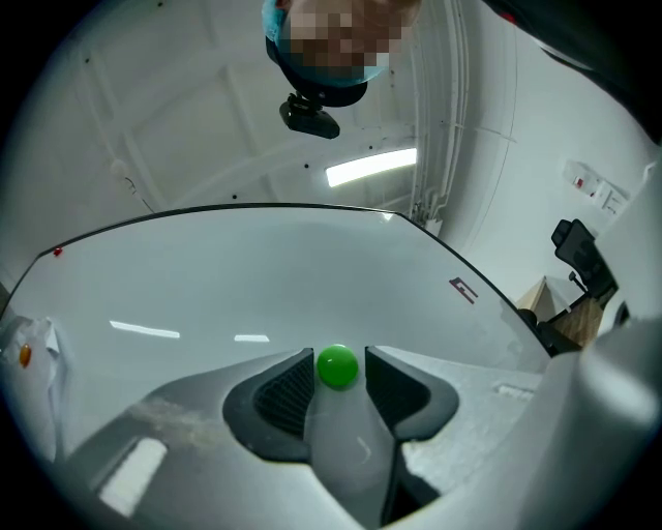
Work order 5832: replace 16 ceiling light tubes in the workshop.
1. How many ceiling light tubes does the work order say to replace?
16 tubes
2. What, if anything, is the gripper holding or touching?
There is a round green object at the tips of its jaws, though it isn't clear whether they are gripping it.
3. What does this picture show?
A fisheye view from a gripper shows a green round object near its dark jaws in front of a glossy white board, with a person in a blue head covering, a ceiling light and a black chair in the room beyond.
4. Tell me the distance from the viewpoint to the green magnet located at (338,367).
4.1 inches
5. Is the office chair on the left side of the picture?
No, the chair is on the right side.
